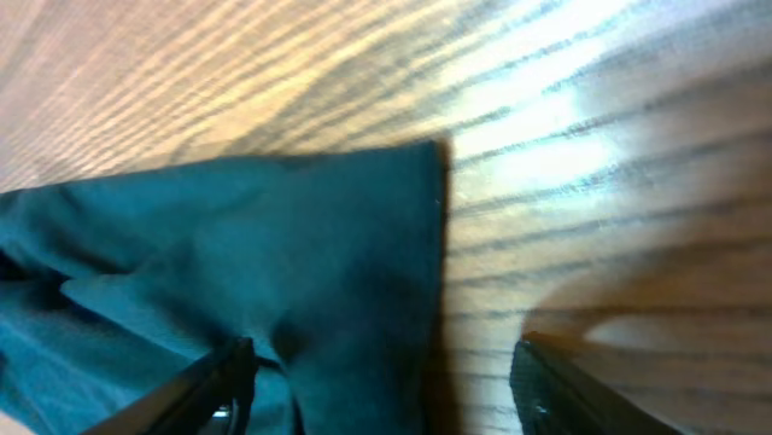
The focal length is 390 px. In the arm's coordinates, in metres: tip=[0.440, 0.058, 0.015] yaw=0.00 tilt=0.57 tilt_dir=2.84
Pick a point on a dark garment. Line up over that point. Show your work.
Dark garment: at (272, 249)
Going straight down, the gripper lands at: (416, 325)
Offset right in the picture ≈ -0.048 m
Offset up in the picture ≈ 0.015 m
Picture right, in the arm's axes = (cos(yaw), sin(yaw)) = (cos(0.00), sin(0.00)) = (1.000, 0.000)
Picture up, in the arm's axes = (-sin(yaw), cos(yaw)) = (0.000, 1.000)
Move = offset right × picture right + offset up × picture up = -0.048 × (1.000, 0.000) + 0.015 × (0.000, 1.000) = (-0.048, 0.015) m
New position = tip + move = (0.440, 0.058) + (-0.048, 0.015) = (0.392, 0.073) m
Length of the move = √((-0.048)² + 0.015²) = 0.050 m
Already lined up (within 0.02 m)? 0.050 ≥ 0.02, so no
